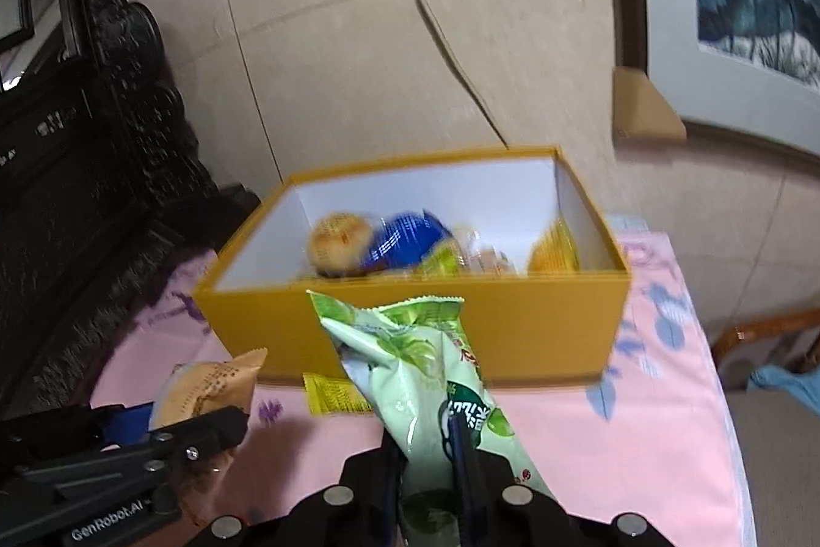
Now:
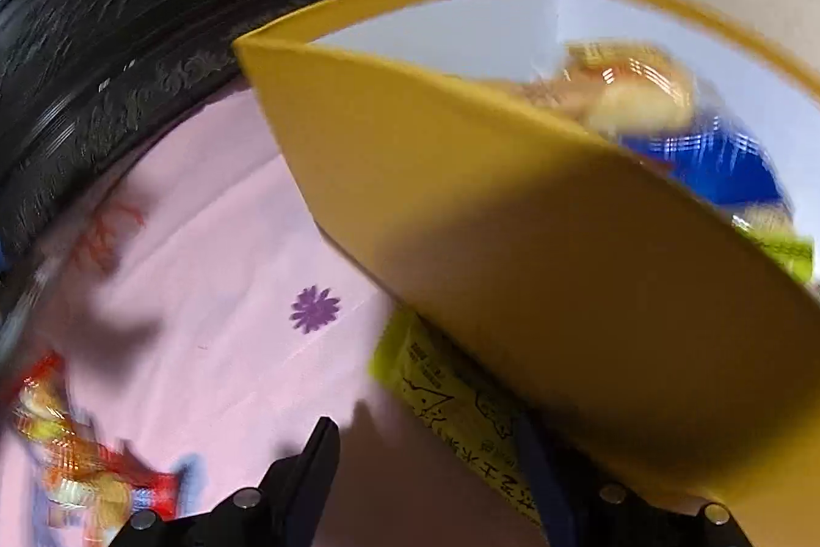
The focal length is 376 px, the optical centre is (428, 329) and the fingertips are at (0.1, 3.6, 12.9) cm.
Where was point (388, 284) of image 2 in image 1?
[296, 377]
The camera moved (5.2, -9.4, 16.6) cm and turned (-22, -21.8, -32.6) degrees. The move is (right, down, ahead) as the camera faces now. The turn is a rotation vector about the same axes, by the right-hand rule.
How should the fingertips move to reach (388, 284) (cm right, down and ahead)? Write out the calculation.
Match in image 1: (296, 377)
Lens distortion: too large to triangulate
Depth by eye ≈ 16.1 cm
Right of the camera = (x - centre x) * depth / focal length = (388 - 428) * 16.1 / 376 = -1.7 cm
Down from the camera = (y - centre y) * depth / focal length = (284 - 329) * 16.1 / 376 = -1.9 cm
From the fingertips = (right, down, depth) - fingertips = (-1.7, -1.9, 16.1) - (0.1, 3.6, 12.9) = (-1.8, -5.5, 3.2) cm
Would the fingertips close on that exact spot? no
